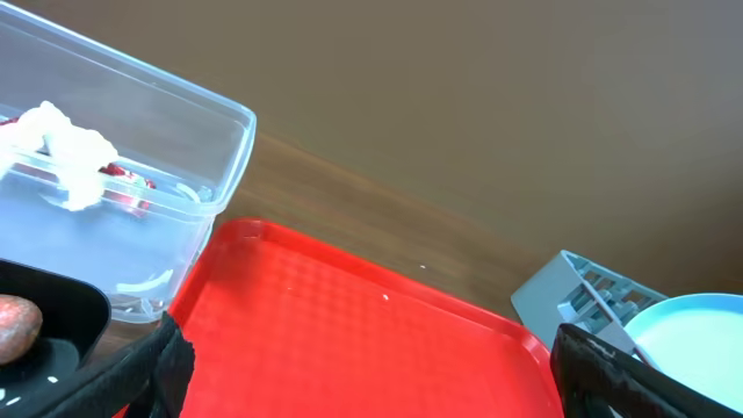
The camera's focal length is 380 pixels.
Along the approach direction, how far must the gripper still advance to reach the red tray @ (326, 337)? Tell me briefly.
6.7 inches in the pointing direction.
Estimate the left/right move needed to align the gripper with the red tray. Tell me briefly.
From here, 1.6 inches to the left.
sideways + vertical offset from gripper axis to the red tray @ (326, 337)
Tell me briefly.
Go 1.6 inches to the left and 6.6 inches down.
